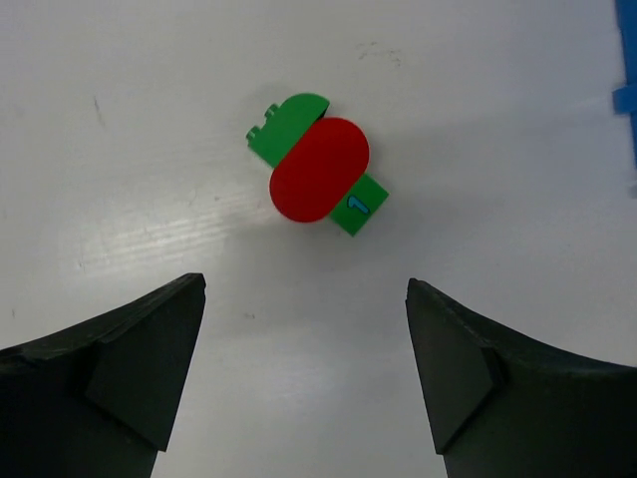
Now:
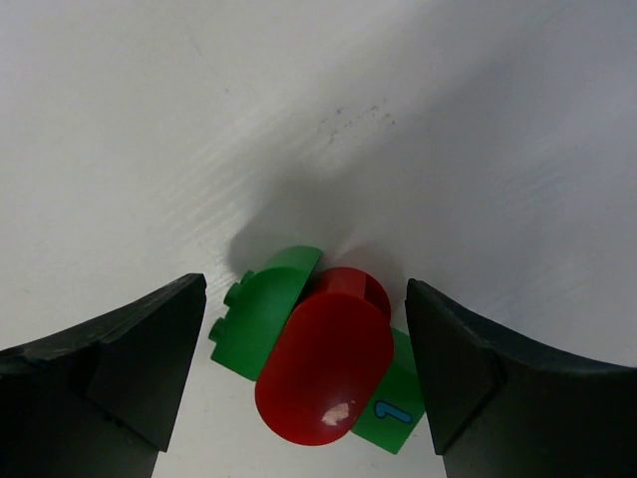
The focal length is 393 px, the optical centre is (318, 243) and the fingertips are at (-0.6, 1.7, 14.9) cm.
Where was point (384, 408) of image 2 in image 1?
[353, 201]
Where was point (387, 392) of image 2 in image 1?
[358, 190]
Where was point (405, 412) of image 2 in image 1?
[365, 205]
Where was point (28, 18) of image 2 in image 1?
out of view
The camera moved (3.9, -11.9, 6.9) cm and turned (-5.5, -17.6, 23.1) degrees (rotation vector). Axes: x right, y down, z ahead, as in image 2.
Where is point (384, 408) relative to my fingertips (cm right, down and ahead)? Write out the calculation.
Match in image 1: (353, 201)
Lens distortion: small
Without the rotation = (353, 201) rotated by (5.5, 17.6, -23.1) degrees = (451, 122)
Parallax in y = 122 - 408 = -286 px
Pixels from centre = 122 - 243 = -121 px
Depth = (focal length * move down - pixels from centre * move ahead) / parallax = (393 * (-11.9) - (-121) * 6.9) / (-286) = (-4676.7 - (-834.9)) / (-286) = -3841.8 / (-286) = 13.4 cm
Right of the camera = (x - centre x) * depth / focal length = (384 - 318) * 13.4 / 393 = 2.3 cm
Down from the camera = (y - centre y) * depth / focal length = (408 - 243) * 13.4 / 393 = 5.6 cm
Offset = (right, down, depth) - fingertips = (2.3, 5.6, 13.4) - (-0.6, 1.7, 14.9) = (2.9, 3.9, -1.5) cm
Between the fingers? maybe
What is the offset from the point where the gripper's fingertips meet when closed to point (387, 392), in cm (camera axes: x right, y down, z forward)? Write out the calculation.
Match in image 1: (358, 190)
Lens distortion: small
Without the rotation = (358, 190) rotated by (5.5, 17.6, -23.1) degrees = (451, 108)
Parallax in y = 108 - 392 = -284 px
Pixels from centre = 108 - 243 = -135 px
Depth = (focal length * move down - pixels from centre * move ahead) / parallax = (393 * (-11.9) - (-135) * 6.9) / (-284) = (-4676.7 - (-931.5)) / (-284) = -3745.2 / (-284) = 13.2 cm
Right of the camera = (x - centre x) * depth / focal length = (387 - 318) * 13.2 / 393 = 2.3 cm
Down from the camera = (y - centre y) * depth / focal length = (392 - 243) * 13.2 / 393 = 5.0 cm
Offset = (right, down, depth) - fingertips = (2.3, 5.0, 13.2) - (-0.6, 1.7, 14.9) = (2.9, 3.3, -1.7) cm
Between the fingers? maybe
